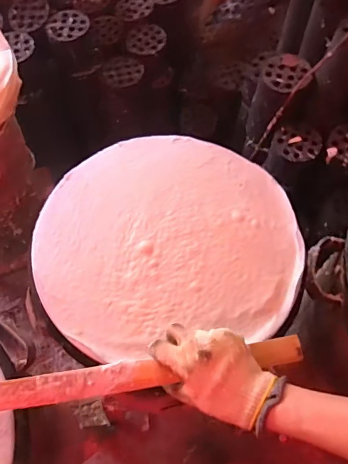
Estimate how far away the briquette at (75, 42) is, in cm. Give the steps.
Opposite edges: (63, 10), (80, 75)
Physical size ≈ 15.9 cm
Size in pixels = √((80 - 63)² + (75 - 10)²) = 67 px
Focal length ≈ 420 px
Depth = focal length × physical size / size in pixels = 420 × 15.9 / 67 = 99.7 cm
